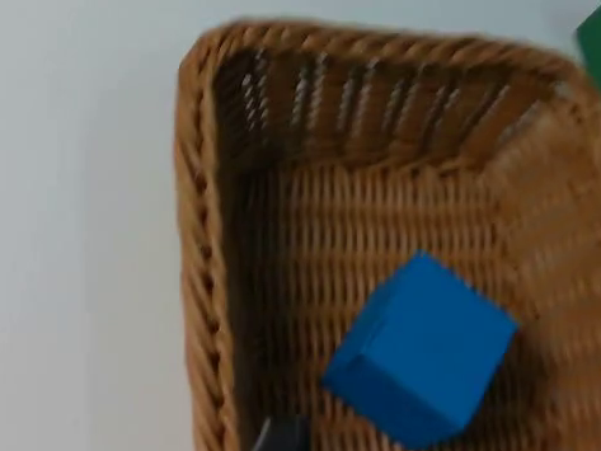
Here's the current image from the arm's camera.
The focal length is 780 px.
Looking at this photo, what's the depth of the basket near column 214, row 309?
280 millimetres
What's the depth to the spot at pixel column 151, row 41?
384 millimetres
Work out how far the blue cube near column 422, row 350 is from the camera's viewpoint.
298 millimetres
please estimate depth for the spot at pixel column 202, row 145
302 millimetres
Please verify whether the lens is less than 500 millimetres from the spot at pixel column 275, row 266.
Yes
